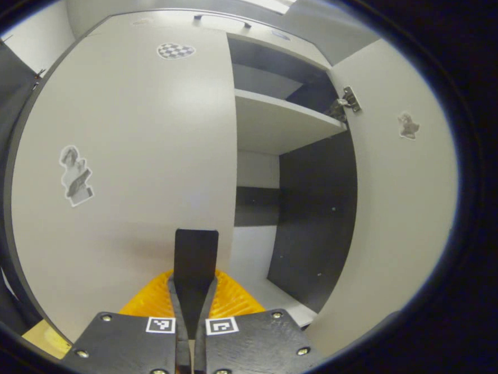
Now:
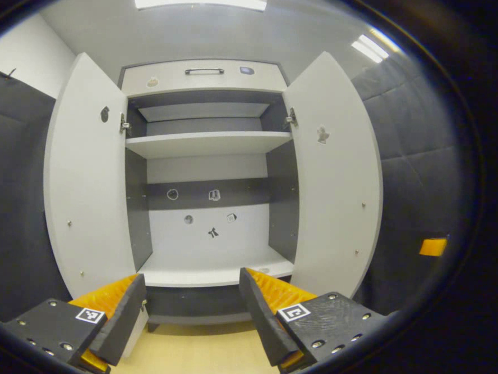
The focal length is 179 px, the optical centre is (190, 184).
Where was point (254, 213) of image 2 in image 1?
[253, 236]
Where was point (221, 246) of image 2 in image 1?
hidden
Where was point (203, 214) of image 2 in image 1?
hidden
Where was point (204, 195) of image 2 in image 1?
hidden
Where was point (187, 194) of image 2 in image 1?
hidden
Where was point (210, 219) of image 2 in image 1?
hidden
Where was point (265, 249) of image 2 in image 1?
[262, 281]
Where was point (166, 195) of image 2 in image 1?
hidden
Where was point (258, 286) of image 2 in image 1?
on the gripper
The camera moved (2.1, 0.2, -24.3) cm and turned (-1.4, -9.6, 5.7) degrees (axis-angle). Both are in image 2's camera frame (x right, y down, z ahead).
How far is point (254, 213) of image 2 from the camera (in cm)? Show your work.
Same point in image 1: (253, 236)
Lens distortion: too large to triangulate
Depth ≈ 68.7 cm
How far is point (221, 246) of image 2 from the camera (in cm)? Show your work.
Same point in image 1: hidden, so can't triangulate
Depth ≈ 68.0 cm
